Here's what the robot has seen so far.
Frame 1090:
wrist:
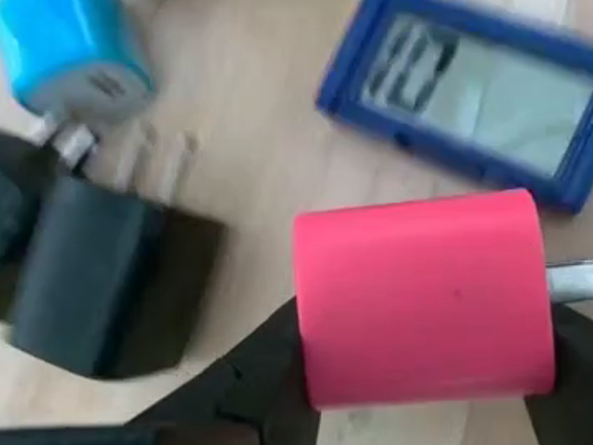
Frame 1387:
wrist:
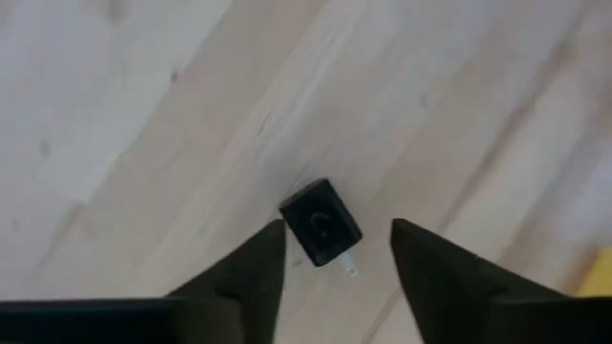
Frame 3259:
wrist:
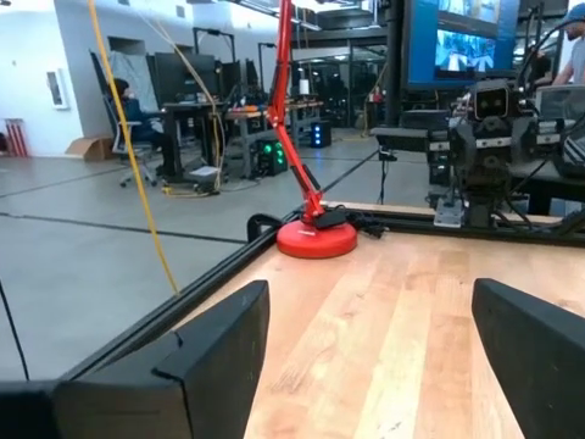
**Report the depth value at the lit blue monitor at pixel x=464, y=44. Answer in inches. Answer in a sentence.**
In camera coordinates, the lit blue monitor at pixel x=464, y=44 has a depth of 47.7 inches.

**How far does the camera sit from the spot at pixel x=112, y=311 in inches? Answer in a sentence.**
The estimated depth of the spot at pixel x=112, y=311 from the camera is 82.6 inches.

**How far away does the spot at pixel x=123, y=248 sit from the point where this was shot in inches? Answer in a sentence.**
Relative to the camera, the spot at pixel x=123, y=248 sits at a depth of 115.6 inches.

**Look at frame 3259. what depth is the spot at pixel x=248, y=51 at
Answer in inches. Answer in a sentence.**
The z-distance from the camera to the spot at pixel x=248, y=51 is 228.8 inches.

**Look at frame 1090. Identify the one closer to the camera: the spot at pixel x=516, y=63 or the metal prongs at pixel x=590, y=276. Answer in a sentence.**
Between the spot at pixel x=516, y=63 and the metal prongs at pixel x=590, y=276, the one more in the foreground is the metal prongs at pixel x=590, y=276.

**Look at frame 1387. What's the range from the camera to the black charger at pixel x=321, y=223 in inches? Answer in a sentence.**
The black charger at pixel x=321, y=223 has a depth from the camera of 6.6 inches.

